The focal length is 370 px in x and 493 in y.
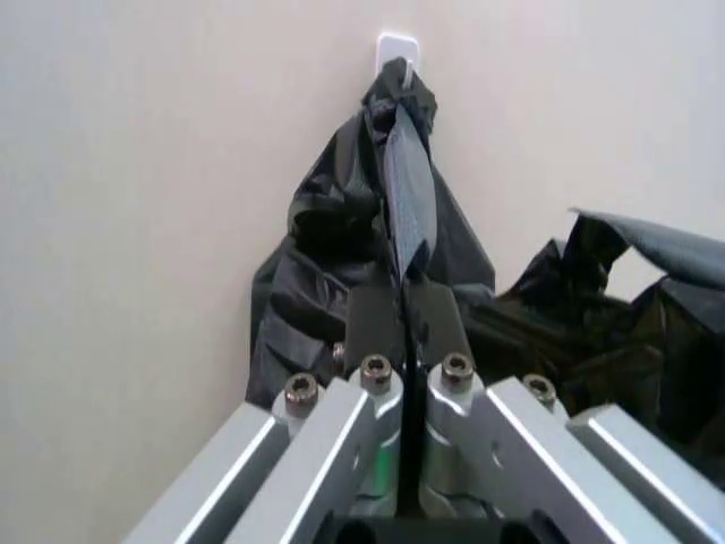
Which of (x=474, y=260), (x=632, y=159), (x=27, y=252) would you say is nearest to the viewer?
(x=27, y=252)

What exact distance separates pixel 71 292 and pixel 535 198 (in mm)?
539

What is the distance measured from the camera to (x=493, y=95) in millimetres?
452

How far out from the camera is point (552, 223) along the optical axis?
50.7cm

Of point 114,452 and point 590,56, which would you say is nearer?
point 114,452

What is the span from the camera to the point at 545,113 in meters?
0.48

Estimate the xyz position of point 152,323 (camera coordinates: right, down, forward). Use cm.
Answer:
(-21.3, 3.8, 37.3)

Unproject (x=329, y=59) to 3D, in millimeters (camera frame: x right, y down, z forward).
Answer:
(-33, -171, 388)

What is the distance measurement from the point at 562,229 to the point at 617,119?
0.14m

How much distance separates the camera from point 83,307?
13.87 inches

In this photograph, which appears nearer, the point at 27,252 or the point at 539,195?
the point at 27,252

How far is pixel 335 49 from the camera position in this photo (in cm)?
38.9

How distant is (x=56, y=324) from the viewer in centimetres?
34.7

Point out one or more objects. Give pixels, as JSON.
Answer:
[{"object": "film", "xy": [410, 214]}]

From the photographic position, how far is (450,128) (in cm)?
44.1

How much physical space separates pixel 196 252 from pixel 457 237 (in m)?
0.29

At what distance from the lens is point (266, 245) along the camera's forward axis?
39.7 cm

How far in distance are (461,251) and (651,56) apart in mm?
366
